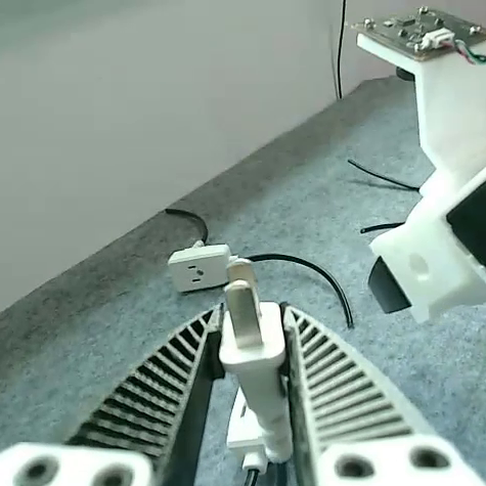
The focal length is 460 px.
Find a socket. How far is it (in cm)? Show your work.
Pixel: (197, 268)
Edges: (197, 246), (204, 288)
Size in pixels = √((204 − 197)² + (288 − 246)²) = 43 px
Real size ≈ 3.5 cm
Depth = focal length × real size / size in pixels = 460 × 3.5 / 43 = 37.4 cm
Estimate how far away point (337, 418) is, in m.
0.086
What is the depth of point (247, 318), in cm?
11.2
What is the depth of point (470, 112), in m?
0.166
